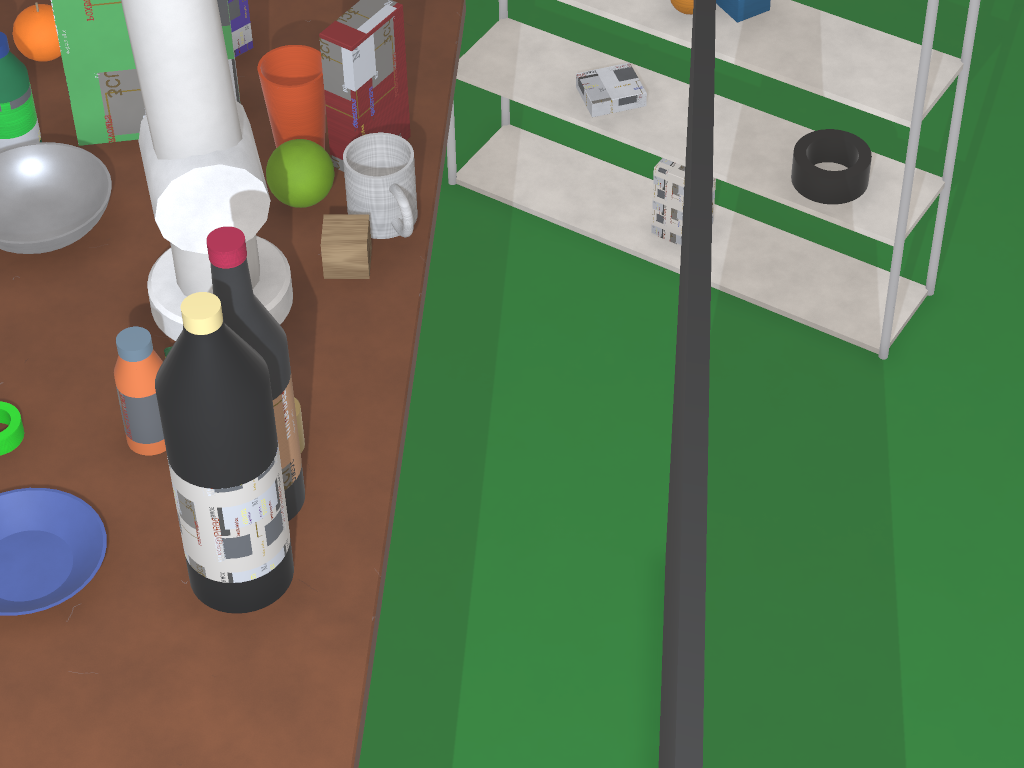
Farther one, the bowl at pixel (49, 196) or the surface at (542, 539)?
A) the surface at (542, 539) B) the bowl at pixel (49, 196)
Answer:
A
Farther one, the bottle at pixel (139, 391) or the surface at (437, 54)?
A) the surface at (437, 54) B) the bottle at pixel (139, 391)
Answer:
A
The surface at (445, 222) closer than the block at pixel (346, 246)?
A) Yes B) No
Answer:
B
